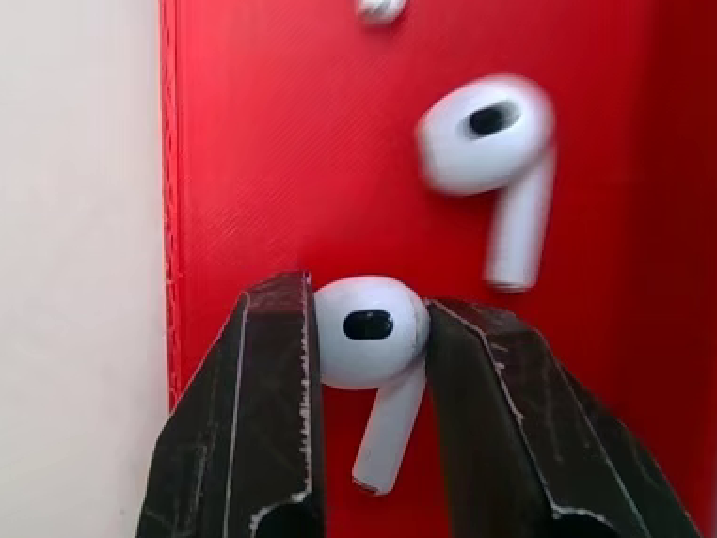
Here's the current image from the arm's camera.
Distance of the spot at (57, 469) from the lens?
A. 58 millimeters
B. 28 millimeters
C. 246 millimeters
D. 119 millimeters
D
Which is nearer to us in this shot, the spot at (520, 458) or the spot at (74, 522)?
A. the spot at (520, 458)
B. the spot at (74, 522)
A
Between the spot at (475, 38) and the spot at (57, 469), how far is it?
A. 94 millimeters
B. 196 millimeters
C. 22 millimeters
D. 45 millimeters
A
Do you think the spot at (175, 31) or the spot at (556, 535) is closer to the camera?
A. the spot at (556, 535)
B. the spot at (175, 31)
A
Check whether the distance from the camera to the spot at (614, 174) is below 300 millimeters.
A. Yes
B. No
A
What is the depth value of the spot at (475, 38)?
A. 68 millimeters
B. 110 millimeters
B
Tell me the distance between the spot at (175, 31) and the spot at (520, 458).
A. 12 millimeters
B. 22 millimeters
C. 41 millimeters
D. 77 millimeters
D
